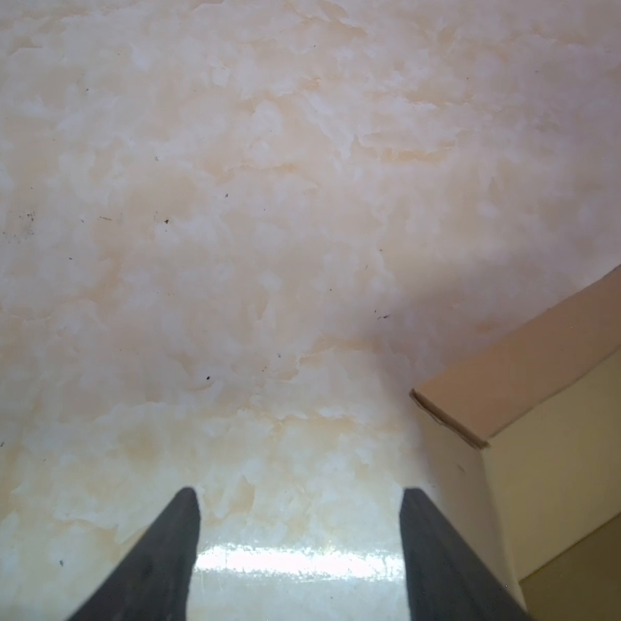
end effector to the box @ (609, 467) axial = 4 in
sideways move to the box @ (609, 467) = 8 in right
